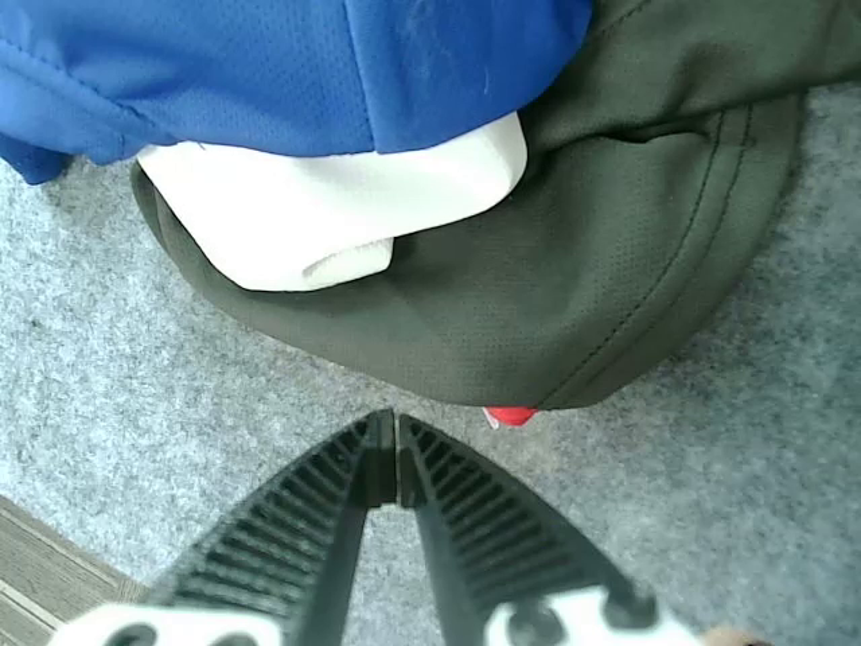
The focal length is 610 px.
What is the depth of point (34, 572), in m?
1.22
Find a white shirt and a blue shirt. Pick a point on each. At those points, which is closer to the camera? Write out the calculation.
White shirt: pixel (338, 202), depth: about 14.2 cm
Blue shirt: pixel (338, 69), depth: about 10.9 cm
Comparison: 10.9 < 14.2
Answer: blue shirt
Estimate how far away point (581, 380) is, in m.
0.15
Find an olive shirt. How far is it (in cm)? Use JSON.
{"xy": [606, 269], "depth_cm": 14.2}
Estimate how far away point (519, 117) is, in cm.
15.2
